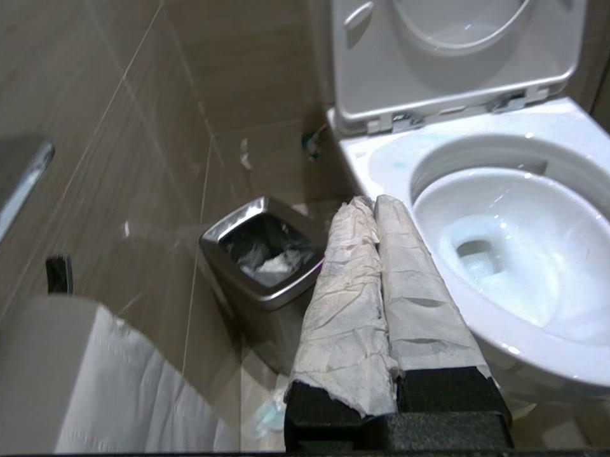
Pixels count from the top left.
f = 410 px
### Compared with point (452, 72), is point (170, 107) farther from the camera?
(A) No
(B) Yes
B

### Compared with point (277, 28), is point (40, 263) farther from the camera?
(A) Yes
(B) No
B

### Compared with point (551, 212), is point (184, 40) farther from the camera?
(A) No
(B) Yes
B

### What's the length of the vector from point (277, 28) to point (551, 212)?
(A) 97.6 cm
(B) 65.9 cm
B

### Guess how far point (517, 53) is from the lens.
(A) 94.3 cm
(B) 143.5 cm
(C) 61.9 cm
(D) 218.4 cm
C

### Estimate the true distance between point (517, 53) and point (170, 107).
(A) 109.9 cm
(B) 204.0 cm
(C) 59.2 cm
C

